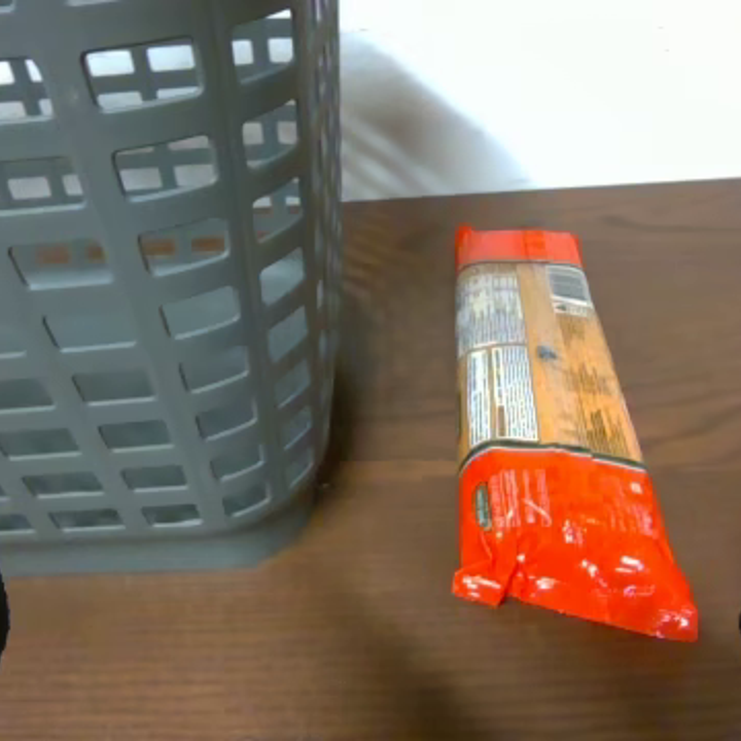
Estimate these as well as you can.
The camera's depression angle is 37°.
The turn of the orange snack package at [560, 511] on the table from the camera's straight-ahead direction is 10°.
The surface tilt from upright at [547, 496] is 86°.
